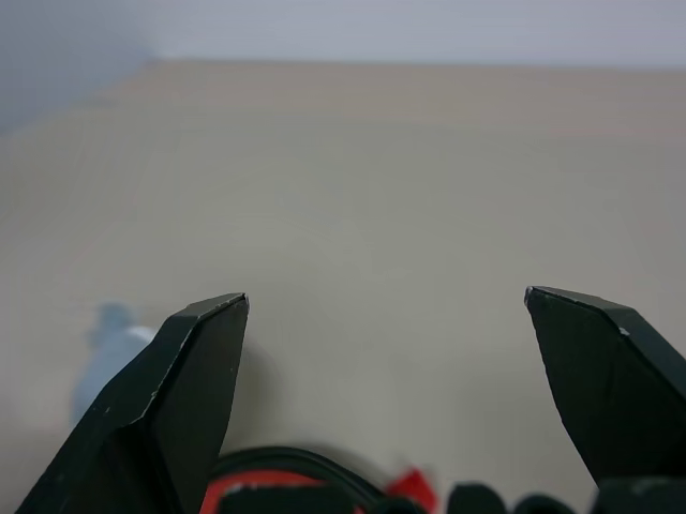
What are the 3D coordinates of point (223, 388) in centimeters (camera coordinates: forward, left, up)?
(8.5, 2.3, -2.6)

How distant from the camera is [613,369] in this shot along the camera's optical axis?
0.234 ft

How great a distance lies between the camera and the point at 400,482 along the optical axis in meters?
0.192

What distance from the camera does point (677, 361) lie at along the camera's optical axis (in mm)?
65

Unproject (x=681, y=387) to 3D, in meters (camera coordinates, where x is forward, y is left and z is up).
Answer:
(0.060, -0.050, -0.019)

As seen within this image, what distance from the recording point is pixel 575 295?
0.293 feet

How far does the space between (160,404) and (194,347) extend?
0.012 m

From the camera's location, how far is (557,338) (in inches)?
3.52

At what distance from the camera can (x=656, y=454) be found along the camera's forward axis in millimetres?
63

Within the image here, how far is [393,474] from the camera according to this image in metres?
0.196

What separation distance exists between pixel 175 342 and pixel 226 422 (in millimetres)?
25

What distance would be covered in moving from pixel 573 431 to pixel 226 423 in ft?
0.227

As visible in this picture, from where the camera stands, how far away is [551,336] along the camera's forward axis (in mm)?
92

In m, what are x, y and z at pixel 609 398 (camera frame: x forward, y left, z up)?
(0.072, -0.047, -0.025)

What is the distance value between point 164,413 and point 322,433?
6.53 inches

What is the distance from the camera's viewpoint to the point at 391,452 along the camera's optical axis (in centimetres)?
20.2
